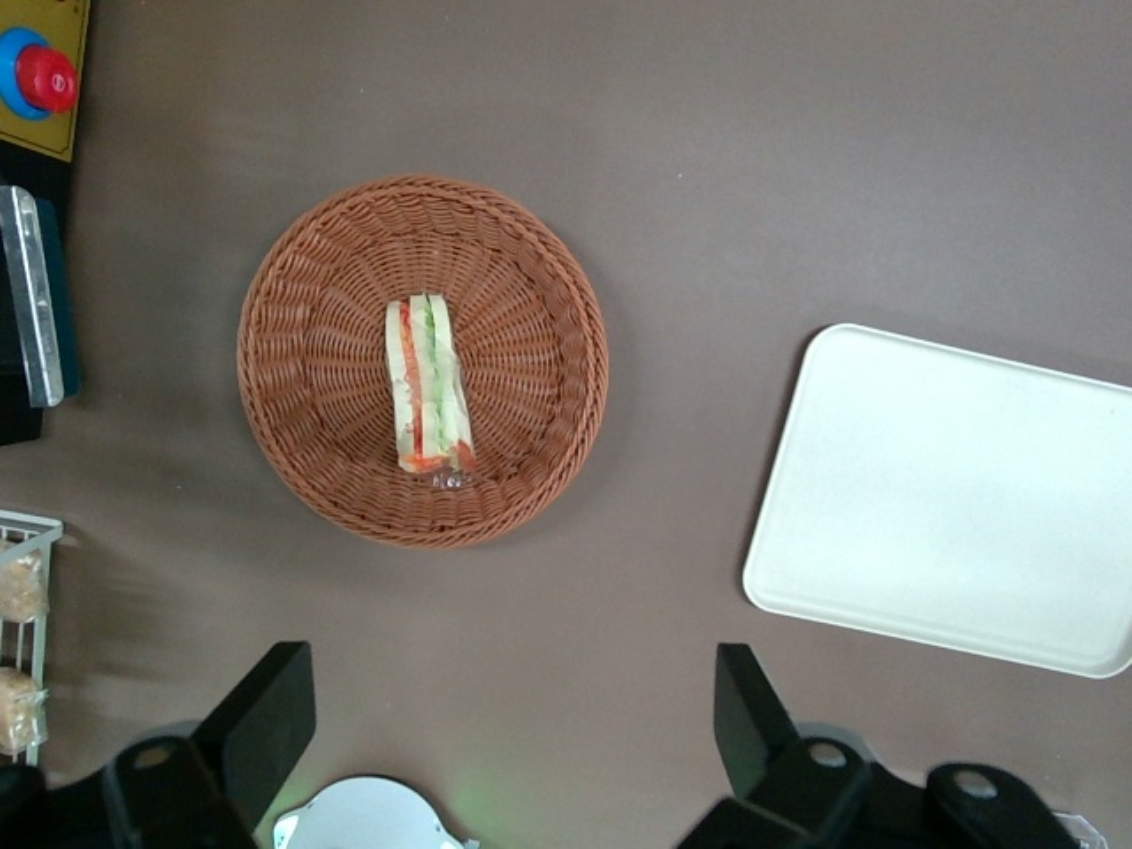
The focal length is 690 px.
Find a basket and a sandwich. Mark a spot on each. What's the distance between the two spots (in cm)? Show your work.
Basket: at (529, 266), depth ≈ 55.5 cm
Sandwich: at (427, 382), depth ≈ 50.5 cm
Gap in the image plane ≈ 12.2 cm
Depth gap = 55.5 − 50.5 = 5.0 cm
Total distance = √(gap in the image plane² + depth gap²) = √(12.2² + 5.0²) = 13.2 cm
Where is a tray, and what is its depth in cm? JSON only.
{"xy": [956, 497], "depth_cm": 61.0}
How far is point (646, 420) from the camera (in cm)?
60.2
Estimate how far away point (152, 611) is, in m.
0.64
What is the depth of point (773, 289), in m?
0.58
